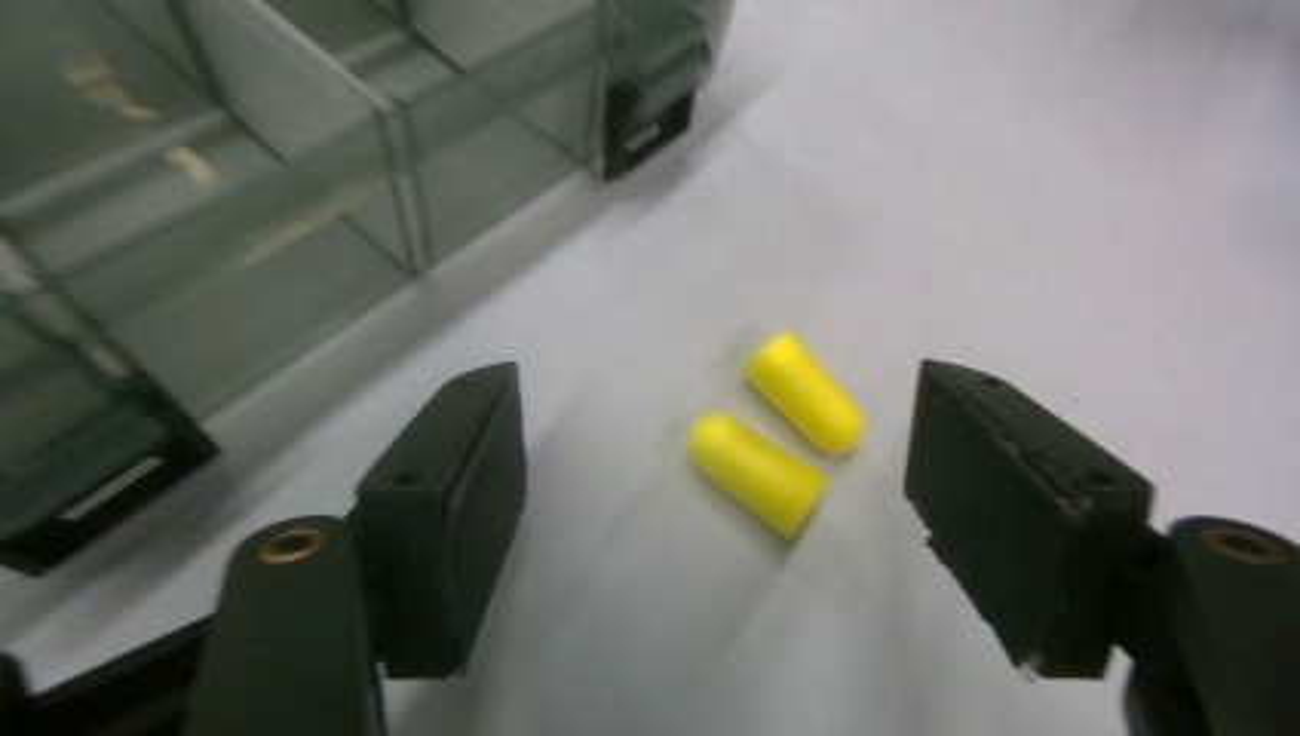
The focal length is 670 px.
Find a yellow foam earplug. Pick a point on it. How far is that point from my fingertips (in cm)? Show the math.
Where the fingertips would meet: pixel (707, 412), depth: about 11.4 cm
Yellow foam earplug: pixel (743, 461), depth: about 11.3 cm
Forward = object depth - fingertip depth = 11.3 - 11.4 = -0.1 cm
Right of the fingertips: about 0.6 cm
Down from the fingertips: about 0.8 cm
Distance = sqrt(forward^2 + right^2 + down^2) = sqrt((-0.1)^2 + 0.6^2 + 0.8^2) = 1.0 cm
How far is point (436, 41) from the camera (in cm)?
16.2
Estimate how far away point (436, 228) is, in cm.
12.3
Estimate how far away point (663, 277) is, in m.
0.144
